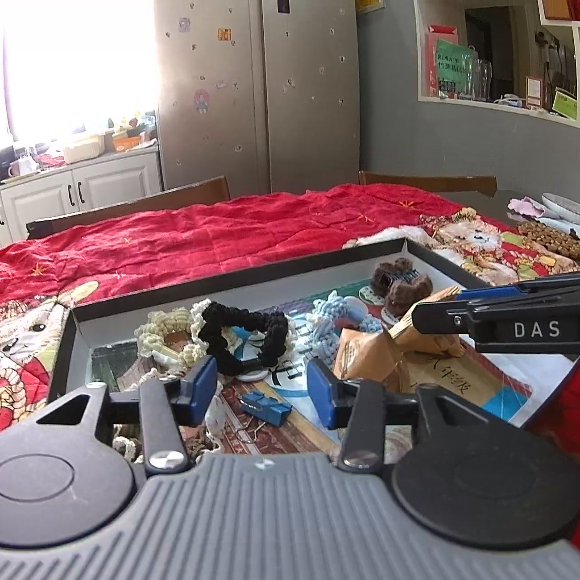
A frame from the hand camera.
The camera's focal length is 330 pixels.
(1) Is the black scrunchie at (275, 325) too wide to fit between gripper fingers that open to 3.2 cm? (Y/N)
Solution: Y
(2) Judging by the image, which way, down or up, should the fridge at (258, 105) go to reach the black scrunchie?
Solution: Down
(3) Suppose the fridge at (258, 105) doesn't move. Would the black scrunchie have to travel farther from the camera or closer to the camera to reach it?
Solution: Farther
